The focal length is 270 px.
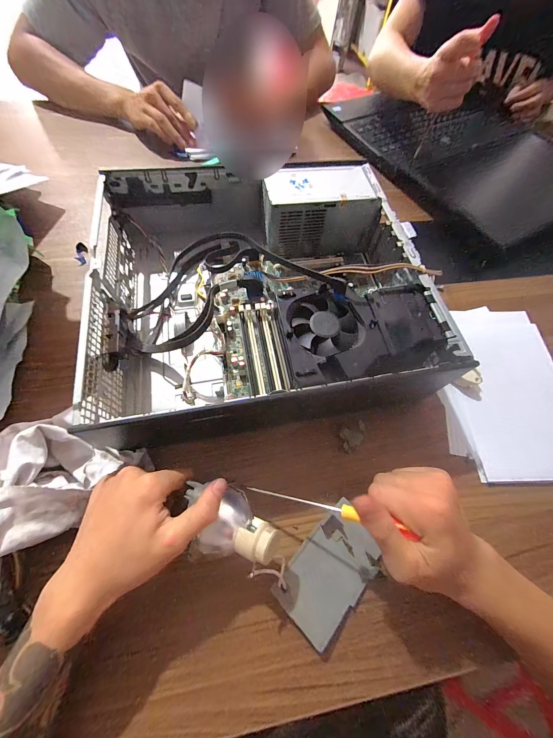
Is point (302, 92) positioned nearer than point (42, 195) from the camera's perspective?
No

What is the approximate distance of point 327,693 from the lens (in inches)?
9.52

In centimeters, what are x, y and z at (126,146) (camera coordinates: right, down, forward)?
(-29.1, -43.1, 52.9)

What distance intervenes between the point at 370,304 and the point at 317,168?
0.762 ft

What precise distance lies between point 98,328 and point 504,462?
0.654 meters

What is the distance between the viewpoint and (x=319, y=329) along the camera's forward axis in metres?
0.304

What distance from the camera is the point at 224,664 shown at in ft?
0.812

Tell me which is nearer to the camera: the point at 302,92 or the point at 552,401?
the point at 552,401

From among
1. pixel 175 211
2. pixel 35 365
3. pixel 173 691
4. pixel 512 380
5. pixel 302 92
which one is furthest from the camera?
pixel 302 92

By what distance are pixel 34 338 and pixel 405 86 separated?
74.7 centimetres

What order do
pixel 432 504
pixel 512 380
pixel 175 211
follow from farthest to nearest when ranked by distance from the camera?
pixel 512 380, pixel 175 211, pixel 432 504

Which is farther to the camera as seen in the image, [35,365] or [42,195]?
[42,195]

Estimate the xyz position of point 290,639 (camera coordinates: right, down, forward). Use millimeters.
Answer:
(13, 249, 253)

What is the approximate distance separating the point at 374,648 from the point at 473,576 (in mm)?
123

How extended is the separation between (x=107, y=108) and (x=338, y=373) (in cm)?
75.2

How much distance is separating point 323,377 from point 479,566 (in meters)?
0.198

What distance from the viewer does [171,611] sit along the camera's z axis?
25.5 centimetres

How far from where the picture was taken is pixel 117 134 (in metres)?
0.522

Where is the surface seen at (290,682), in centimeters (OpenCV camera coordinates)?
(1.3, 28.1, 24.5)

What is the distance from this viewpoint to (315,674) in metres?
0.245

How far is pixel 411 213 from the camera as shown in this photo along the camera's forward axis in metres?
0.535

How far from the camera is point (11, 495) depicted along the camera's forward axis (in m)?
0.231

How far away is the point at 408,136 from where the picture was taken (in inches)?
23.01
